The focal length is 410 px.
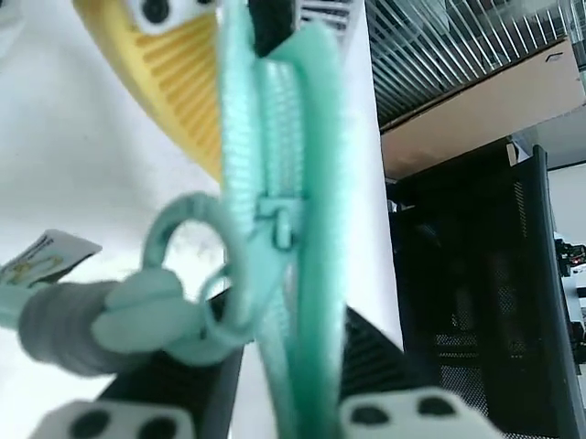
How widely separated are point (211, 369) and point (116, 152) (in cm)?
24.8

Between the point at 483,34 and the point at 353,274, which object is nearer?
the point at 353,274

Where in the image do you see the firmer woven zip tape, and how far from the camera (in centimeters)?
(293,119), 9.3 centimeters

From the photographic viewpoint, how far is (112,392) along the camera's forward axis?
82 mm

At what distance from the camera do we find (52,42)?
28.2cm

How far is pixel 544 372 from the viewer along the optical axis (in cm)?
51.4

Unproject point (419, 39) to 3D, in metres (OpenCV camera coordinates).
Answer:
(0.287, -0.436, 1.002)

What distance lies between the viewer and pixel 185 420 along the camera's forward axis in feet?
0.251

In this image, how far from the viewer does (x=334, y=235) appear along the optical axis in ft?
0.297

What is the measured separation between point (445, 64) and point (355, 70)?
558 millimetres

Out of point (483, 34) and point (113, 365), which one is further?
point (483, 34)

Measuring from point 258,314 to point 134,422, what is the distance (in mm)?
31

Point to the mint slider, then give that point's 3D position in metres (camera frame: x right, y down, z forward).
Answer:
(279, 219), at (-0.005, 0.000, 0.092)

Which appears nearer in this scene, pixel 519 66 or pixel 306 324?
pixel 306 324

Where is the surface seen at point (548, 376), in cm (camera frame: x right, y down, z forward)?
(30.4, 19.2, 50.7)

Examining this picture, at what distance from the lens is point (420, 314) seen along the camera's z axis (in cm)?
69.1

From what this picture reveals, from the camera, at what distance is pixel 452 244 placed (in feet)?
2.200

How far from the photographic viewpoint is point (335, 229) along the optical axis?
0.091 m

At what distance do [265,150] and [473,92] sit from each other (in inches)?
45.31
